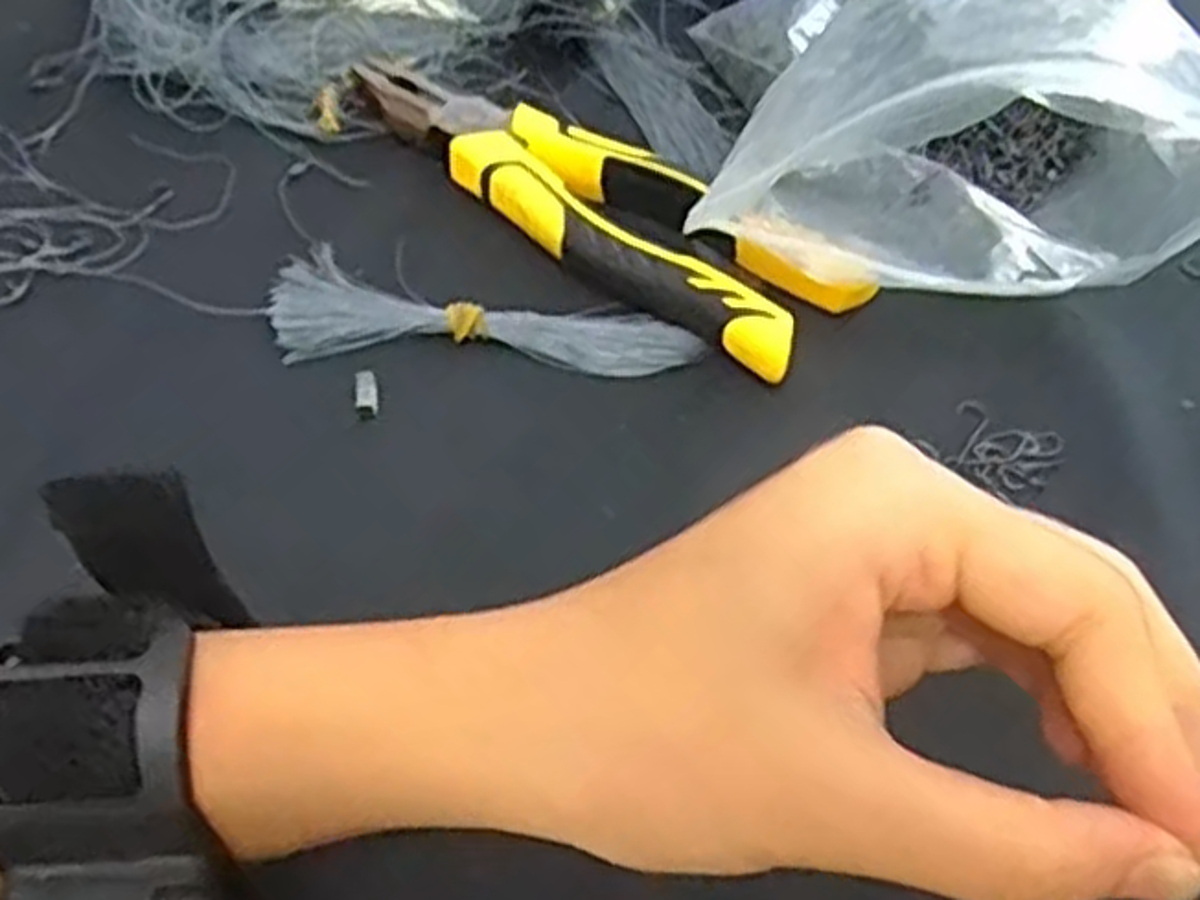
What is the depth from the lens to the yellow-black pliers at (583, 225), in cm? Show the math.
Opposite edges: (358, 70), (794, 331)
Physical span across the view ≈ 16.2 cm
Span in the image = √((794 - 358)² + (331 - 70)²) = 508 px
Focal length ≈ 1170 px
Depth = focal length · physical span / span in the image = 1170 · 16.2 / 508 = 37.3 cm
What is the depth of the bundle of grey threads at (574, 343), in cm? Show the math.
Opposite edges: (269, 320), (705, 345)
Physical span across the view ≈ 12.6 cm
Span in the image = √((705 - 269)² + (345 - 320)²) = 437 px
Depth = focal length · physical span / span in the image = 1170 · 12.6 / 437 = 33.7 cm
